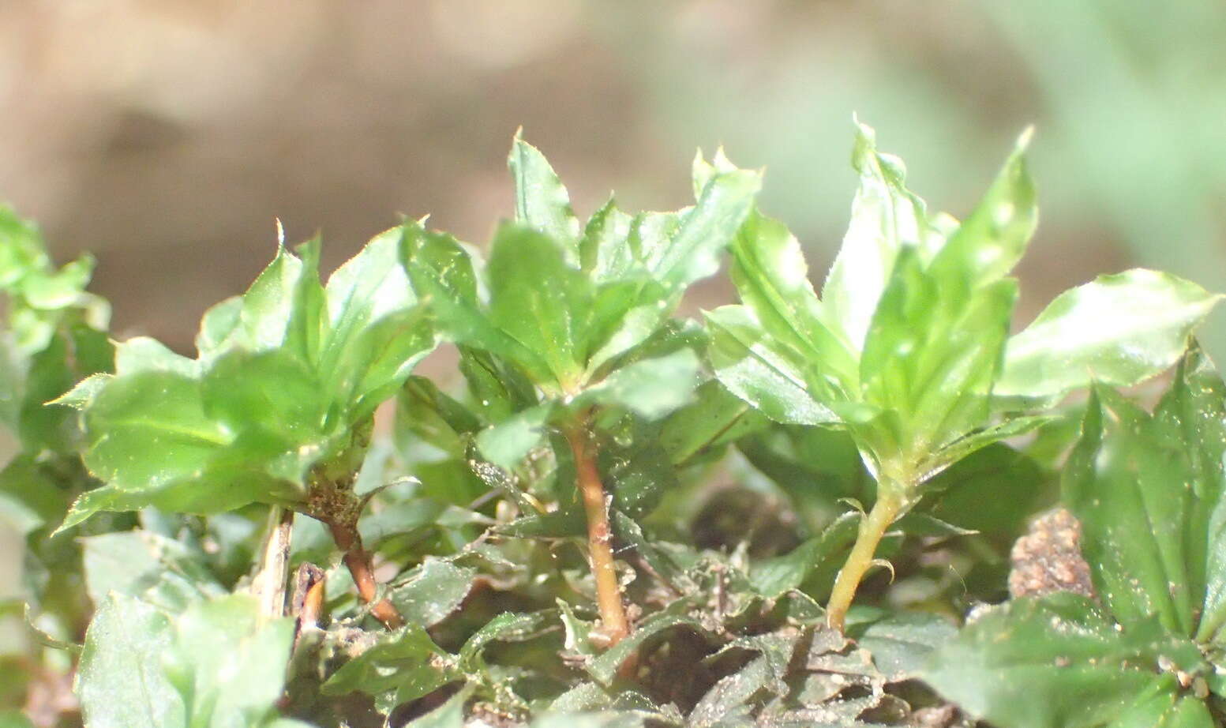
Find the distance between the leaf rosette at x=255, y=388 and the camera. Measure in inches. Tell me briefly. 1.4in, roughly.
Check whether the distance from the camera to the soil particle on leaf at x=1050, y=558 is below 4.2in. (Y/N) Y
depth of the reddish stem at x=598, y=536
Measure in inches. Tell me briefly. It's about 1.5in away.
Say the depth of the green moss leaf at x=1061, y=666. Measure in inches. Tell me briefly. Depth: 1.3in.
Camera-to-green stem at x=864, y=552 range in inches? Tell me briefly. Approximately 1.5in.
